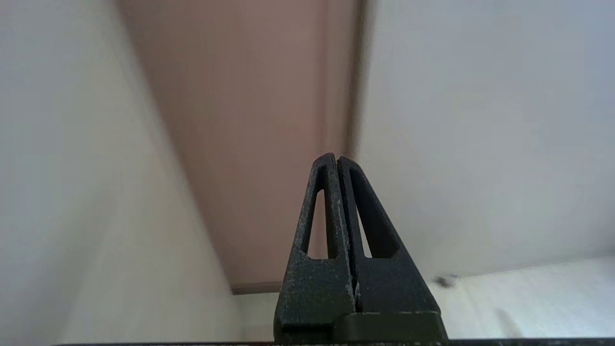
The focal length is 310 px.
Q1. distance from the point at x=223, y=41 to the point at x=153, y=69 in millimeters?
A1. 116

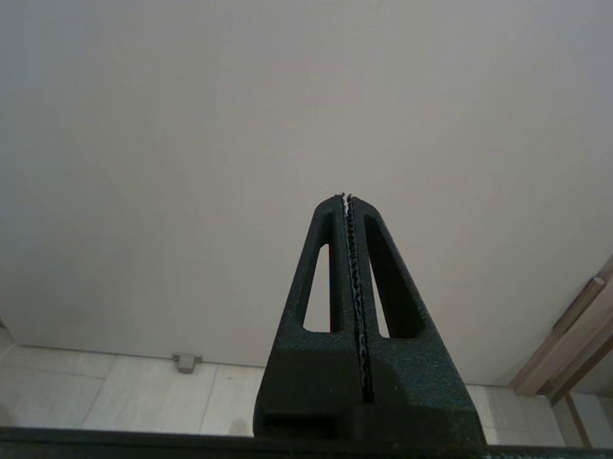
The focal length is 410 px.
Q2. distance from the point at x=442, y=271 to the point at x=198, y=59 in millimeters?
A2. 422

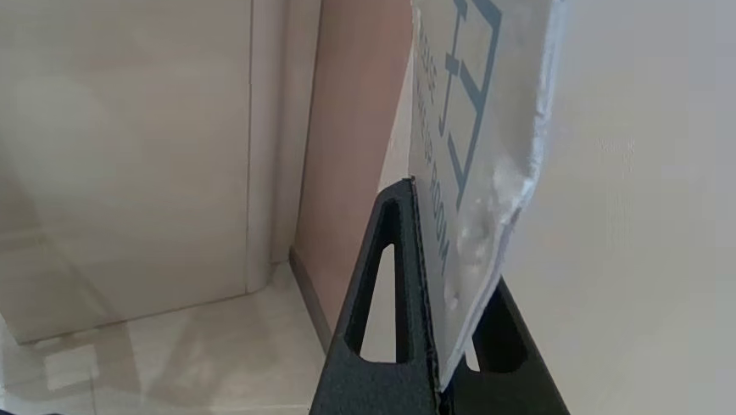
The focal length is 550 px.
Q3. distance from the point at x=660, y=249 to the point at x=279, y=105 in millimeters?
A3. 661

